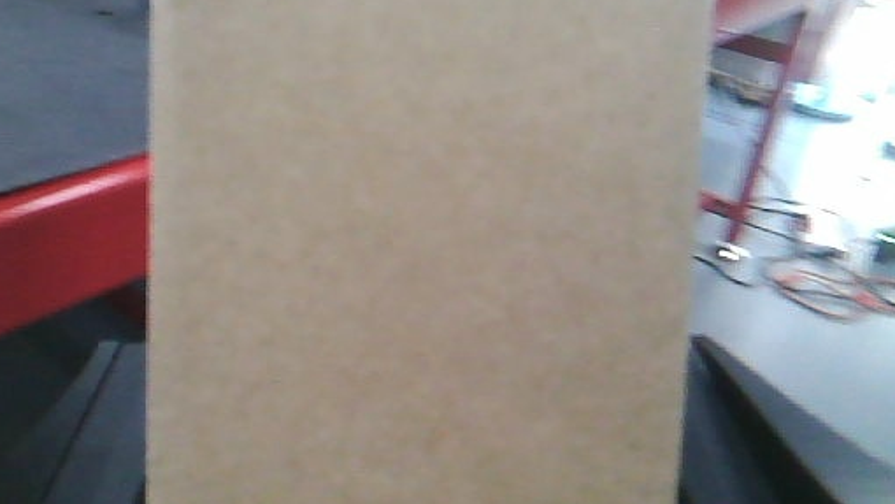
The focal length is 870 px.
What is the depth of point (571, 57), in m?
0.074
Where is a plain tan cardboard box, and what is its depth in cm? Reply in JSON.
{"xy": [434, 13], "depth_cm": 7.3}
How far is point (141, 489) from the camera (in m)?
0.079
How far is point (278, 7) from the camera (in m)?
0.073
